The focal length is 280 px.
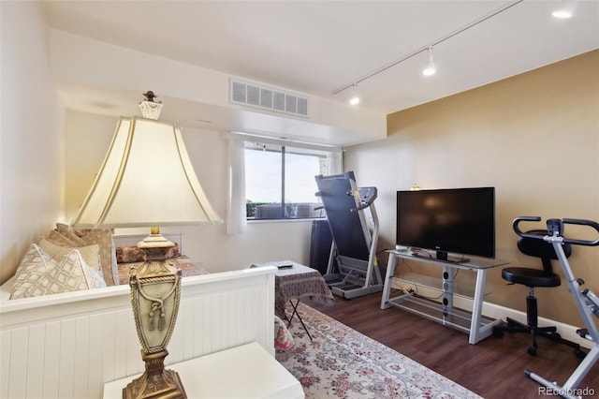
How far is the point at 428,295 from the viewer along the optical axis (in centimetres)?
359

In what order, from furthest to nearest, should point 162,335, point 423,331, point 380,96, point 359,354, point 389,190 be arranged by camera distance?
point 389,190 > point 380,96 > point 423,331 > point 359,354 > point 162,335

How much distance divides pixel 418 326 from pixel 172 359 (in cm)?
253

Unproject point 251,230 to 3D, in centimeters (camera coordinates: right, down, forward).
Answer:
(-73, 48, 418)

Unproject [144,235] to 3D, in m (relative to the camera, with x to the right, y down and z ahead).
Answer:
(-1.85, 0.43, 3.29)

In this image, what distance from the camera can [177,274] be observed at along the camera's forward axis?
90 cm

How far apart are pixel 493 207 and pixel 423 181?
1.23 meters

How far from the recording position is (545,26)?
2.11 meters

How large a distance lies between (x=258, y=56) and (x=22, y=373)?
2.55m

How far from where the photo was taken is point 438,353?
2.33m

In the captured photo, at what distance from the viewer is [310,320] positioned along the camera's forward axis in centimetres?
294

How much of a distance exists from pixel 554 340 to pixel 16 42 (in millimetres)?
4420

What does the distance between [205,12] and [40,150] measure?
4.97 ft

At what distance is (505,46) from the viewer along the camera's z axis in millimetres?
2381

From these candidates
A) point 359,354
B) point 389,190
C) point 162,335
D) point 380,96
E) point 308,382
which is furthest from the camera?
point 389,190

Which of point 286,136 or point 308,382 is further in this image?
point 286,136

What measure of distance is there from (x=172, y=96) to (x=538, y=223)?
3.75 metres

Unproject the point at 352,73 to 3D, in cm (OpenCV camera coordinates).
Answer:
(55, -132, 289)

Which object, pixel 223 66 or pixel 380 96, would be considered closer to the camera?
pixel 223 66

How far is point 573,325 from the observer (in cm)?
250

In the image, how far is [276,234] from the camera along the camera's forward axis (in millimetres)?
4387

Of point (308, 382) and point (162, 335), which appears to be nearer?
point (162, 335)

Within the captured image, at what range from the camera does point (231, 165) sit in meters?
3.95
